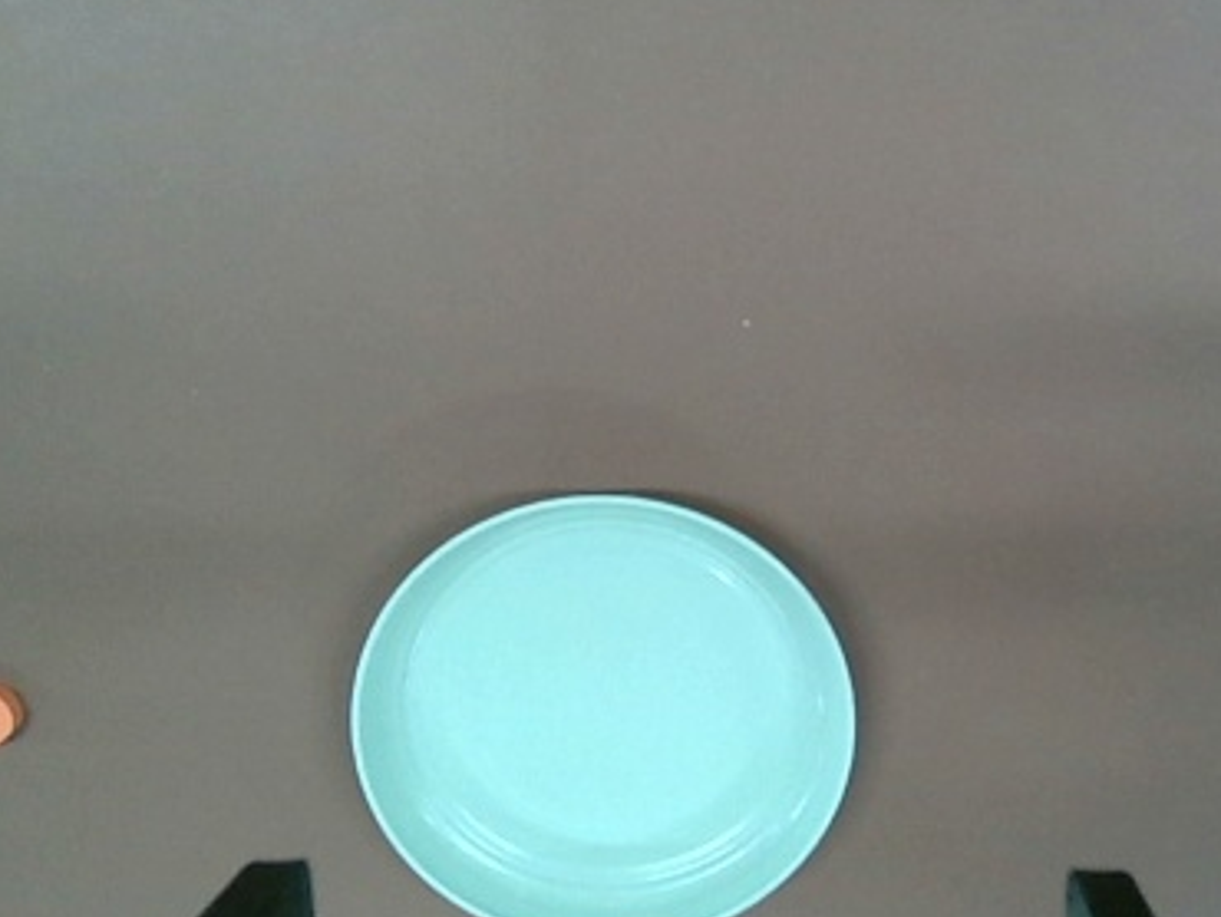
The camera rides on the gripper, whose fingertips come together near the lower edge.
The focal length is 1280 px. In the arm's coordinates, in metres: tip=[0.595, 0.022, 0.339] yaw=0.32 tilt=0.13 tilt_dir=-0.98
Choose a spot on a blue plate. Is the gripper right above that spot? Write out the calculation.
Blue plate: pixel (598, 691)
Where the gripper would land: (718, 382)
Gap right in the picture ≈ -0.052 m
Gap up in the picture ≈ -0.127 m
Picture right, in the arm's axes = (cos(yaw), sin(yaw)) = (cos(0.32), sin(0.32)) = (0.949, 0.315)
Picture up, in the arm's axes = (-sin(yaw), cos(yaw)) = (-0.315, 0.949)
Move = gap right * picture right + gap up * picture up = -0.052 * (0.949, 0.315) + (-0.127) * (-0.315, 0.949) = (-0.009, -0.137) m
Goal = tip + move = (0.595, 0.022) + (-0.009, -0.137) = (0.586, -0.115) m
Distance to move = sqrt((-0.009)^2 + (-0.137)^2) = 0.137 m
Lined up (within 0.02 m)? 0.137 >= 0.02, so no
